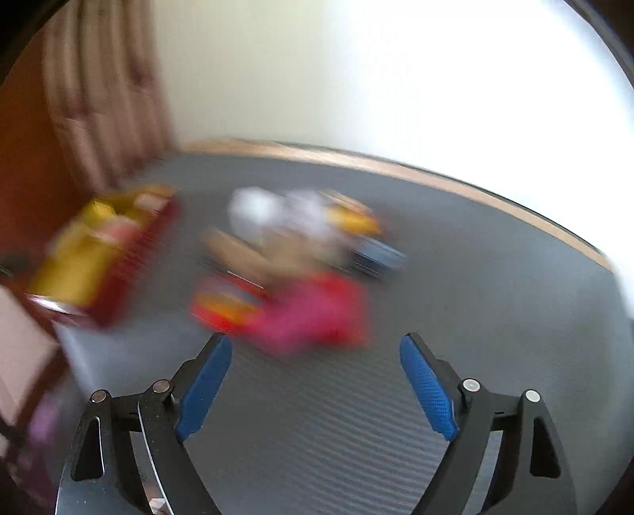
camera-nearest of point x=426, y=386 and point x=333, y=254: point x=426, y=386
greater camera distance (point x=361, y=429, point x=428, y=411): point x=361, y=429
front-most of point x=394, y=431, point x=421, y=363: point x=421, y=363
